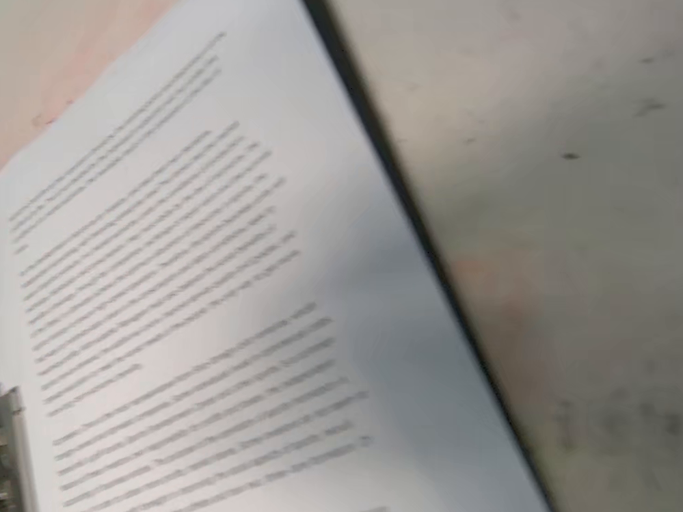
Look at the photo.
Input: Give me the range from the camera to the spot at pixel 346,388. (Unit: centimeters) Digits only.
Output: 15.4
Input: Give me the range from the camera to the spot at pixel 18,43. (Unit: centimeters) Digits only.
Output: 25.5
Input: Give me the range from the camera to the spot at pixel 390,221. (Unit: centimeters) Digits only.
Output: 16.2
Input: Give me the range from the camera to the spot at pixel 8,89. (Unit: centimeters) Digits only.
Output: 25.1
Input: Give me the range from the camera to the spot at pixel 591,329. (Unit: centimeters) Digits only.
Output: 13.9
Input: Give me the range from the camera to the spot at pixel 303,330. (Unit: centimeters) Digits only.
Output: 16.2
